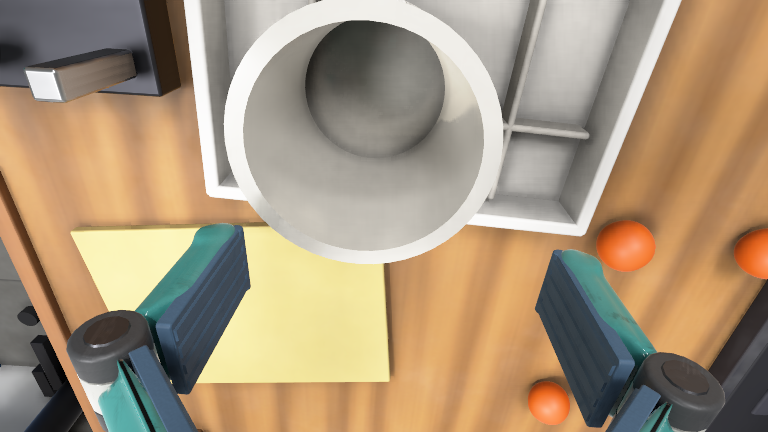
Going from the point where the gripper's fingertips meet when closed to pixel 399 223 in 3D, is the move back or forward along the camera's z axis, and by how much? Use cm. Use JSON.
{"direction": "forward", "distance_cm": 3.0}

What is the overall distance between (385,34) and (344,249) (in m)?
0.11

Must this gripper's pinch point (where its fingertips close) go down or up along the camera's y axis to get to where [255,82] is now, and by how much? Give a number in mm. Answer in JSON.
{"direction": "up", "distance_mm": 57}

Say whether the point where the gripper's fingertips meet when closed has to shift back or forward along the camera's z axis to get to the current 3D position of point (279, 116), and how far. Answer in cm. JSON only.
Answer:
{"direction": "forward", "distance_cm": 3.4}

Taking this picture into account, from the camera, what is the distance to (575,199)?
243 millimetres

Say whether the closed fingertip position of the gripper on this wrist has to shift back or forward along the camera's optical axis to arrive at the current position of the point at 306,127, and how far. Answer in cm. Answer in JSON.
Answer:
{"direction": "forward", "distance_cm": 6.6}

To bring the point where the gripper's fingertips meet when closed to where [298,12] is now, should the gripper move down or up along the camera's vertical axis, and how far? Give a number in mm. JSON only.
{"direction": "up", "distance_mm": 73}

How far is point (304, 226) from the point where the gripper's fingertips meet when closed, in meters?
0.04

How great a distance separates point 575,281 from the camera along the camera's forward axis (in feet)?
0.38

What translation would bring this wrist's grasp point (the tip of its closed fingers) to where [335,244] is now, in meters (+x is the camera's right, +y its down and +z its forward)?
(-0.022, -0.006, 0.019)

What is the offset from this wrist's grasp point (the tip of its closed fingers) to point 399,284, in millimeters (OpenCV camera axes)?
(8, 36, 179)

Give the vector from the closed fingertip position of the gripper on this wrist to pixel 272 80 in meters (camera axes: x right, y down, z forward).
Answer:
(-0.043, -0.065, 0.011)

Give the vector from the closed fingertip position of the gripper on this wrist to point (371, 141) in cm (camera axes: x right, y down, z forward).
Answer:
(-1.0, -5.6, 8.4)

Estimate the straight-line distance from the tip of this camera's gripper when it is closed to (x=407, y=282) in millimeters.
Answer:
182

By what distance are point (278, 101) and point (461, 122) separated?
0.07 m

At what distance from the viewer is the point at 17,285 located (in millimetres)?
1308

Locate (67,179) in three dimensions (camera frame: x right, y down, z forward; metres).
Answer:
(-0.213, -0.025, 0.278)

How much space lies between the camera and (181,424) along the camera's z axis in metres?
0.07

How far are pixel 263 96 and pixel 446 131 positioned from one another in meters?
0.09

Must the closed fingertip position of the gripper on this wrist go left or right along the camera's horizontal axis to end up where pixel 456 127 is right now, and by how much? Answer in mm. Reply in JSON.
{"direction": "right", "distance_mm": 27}
